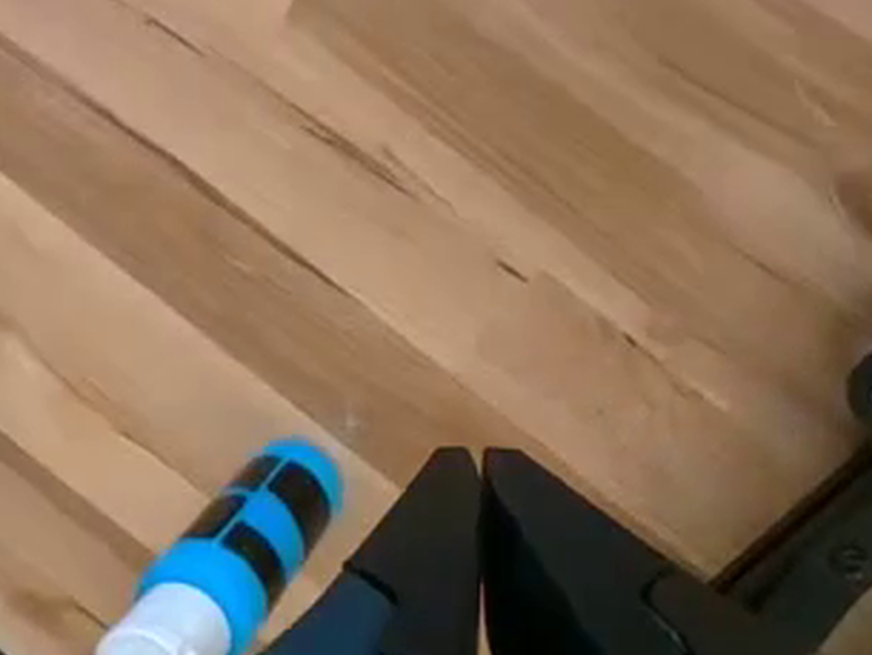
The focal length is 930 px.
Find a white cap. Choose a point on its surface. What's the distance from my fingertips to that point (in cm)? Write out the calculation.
Where the fingertips would meet: at (491, 477), depth ≈ 10.9 cm
White cap: at (164, 647), depth ≈ 21.8 cm
Ahead = object depth - fingertip depth = 21.8 - 10.9 = 10.9 cm
Right of the fingertips ≈ -6.6 cm
Down from the fingertips ≈ 5.9 cm
Distance = sqrt(ahead^2 + right^2 + down^2) = sqrt(10.9^2 + (-6.6)^2 + 5.9^2) = 14.0 cm
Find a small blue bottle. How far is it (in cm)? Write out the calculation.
Position in the image: (215, 582)
Opposite edges: (179, 544), (272, 606)
Size in the image = sqrt((272 - 179)^2 + (606 - 544)^2) = 112 px
Actual size ≈ 3.0 cm
Distance = focal length * actual size / size in the image = 930 * 3.0 / 112 = 24.9 cm
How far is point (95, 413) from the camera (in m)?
0.325
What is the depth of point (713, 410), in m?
0.264
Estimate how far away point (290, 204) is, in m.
0.280
